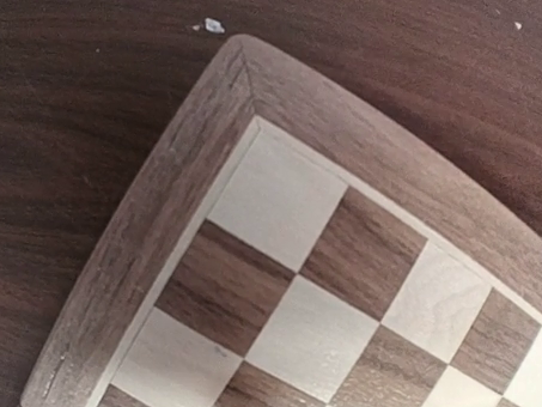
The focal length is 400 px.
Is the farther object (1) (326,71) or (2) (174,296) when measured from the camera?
(1) (326,71)

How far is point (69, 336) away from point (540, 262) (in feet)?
0.527

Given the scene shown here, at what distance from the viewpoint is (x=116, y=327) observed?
0.109 meters

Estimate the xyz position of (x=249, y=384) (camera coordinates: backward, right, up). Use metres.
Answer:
(-0.112, -0.006, -0.054)

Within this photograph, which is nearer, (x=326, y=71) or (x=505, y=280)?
(x=505, y=280)

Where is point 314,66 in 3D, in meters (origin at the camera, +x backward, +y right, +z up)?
(-0.144, 0.016, 0.051)

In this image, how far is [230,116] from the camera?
0.115 metres

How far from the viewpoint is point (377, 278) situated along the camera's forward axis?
11.7 cm

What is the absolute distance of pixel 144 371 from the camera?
0.357 feet

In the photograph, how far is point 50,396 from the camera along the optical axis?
0.105 meters

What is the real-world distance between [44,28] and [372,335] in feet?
0.548

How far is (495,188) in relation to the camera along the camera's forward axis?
0.148m

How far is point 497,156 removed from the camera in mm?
149

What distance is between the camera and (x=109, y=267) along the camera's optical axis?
0.110m

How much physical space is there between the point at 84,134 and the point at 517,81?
0.592 feet

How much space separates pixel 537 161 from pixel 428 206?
0.078 m

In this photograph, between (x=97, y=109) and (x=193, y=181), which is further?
(x=97, y=109)

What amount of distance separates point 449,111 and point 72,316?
154 mm

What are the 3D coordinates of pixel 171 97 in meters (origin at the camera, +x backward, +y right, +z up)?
(-0.139, -0.035, 0.038)

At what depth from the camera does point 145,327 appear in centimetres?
11.0
